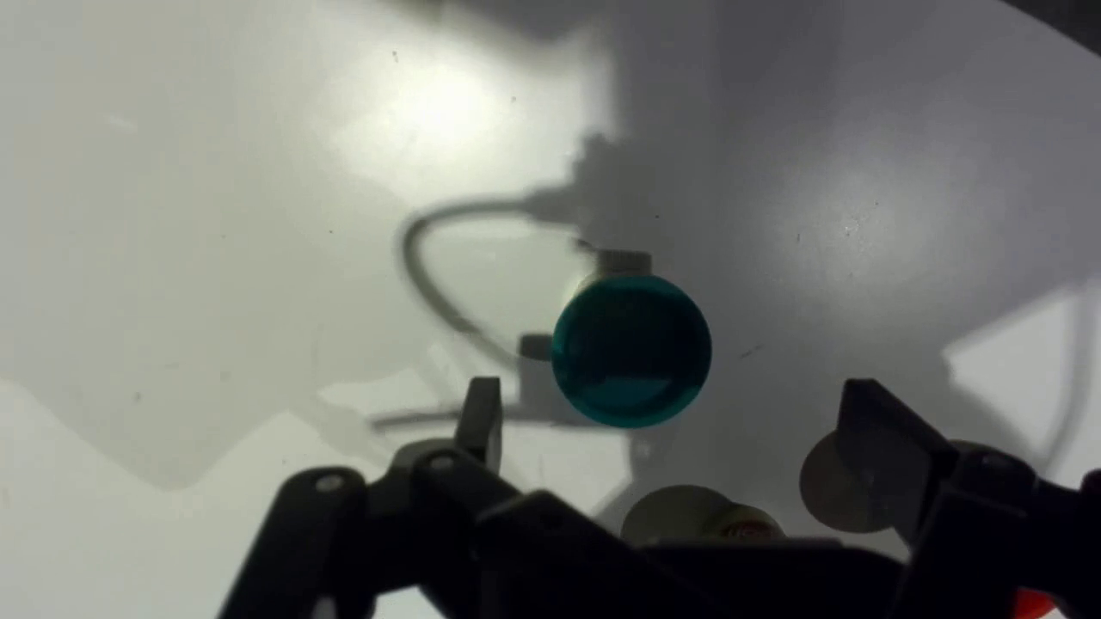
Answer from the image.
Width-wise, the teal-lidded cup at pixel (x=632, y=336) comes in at 51 mm.
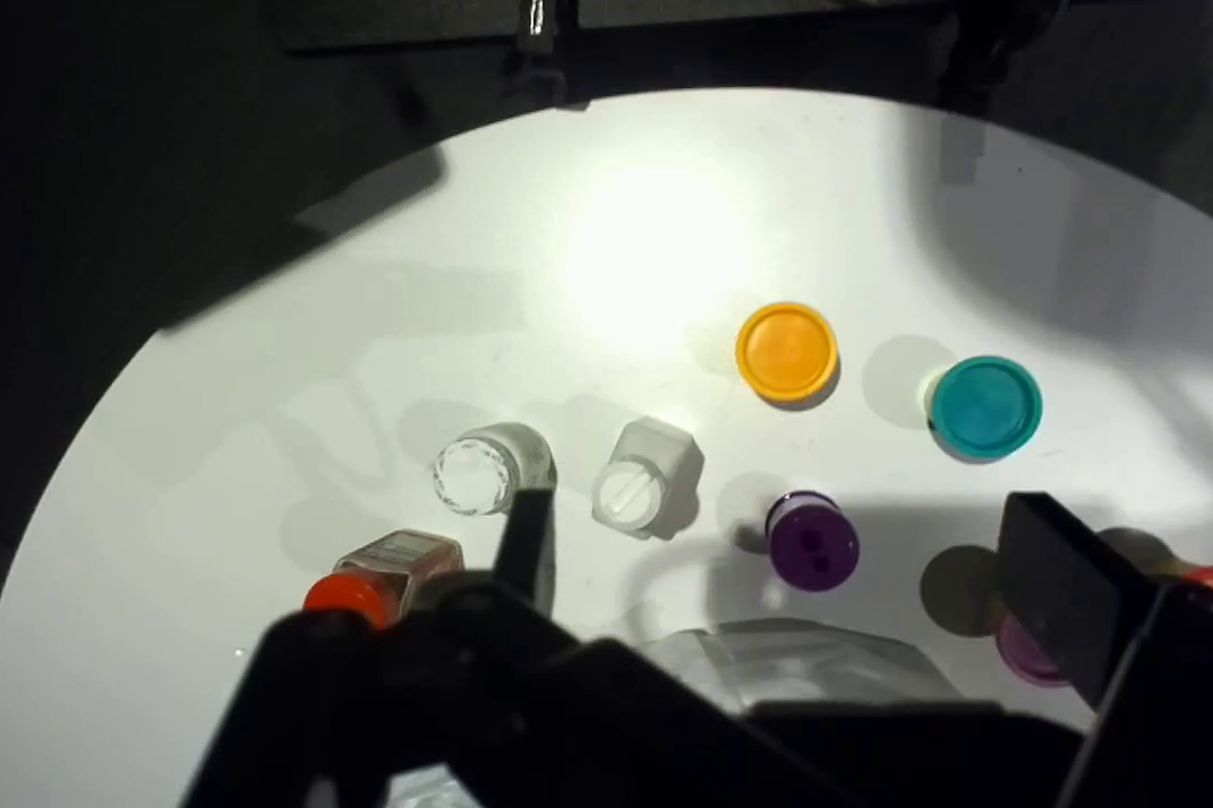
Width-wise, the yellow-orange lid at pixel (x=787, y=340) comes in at 51 mm.
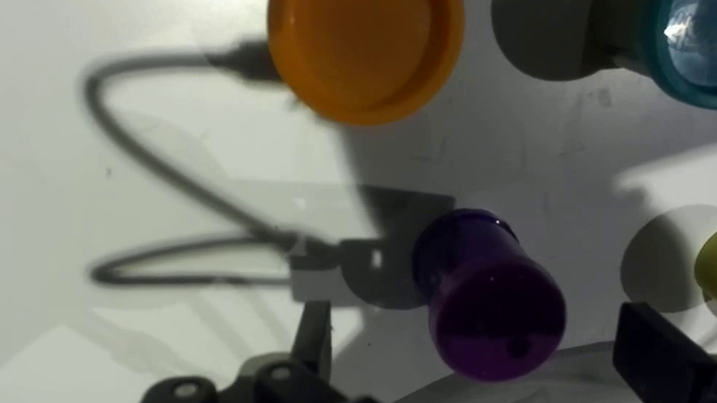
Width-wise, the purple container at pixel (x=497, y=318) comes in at 41 mm.
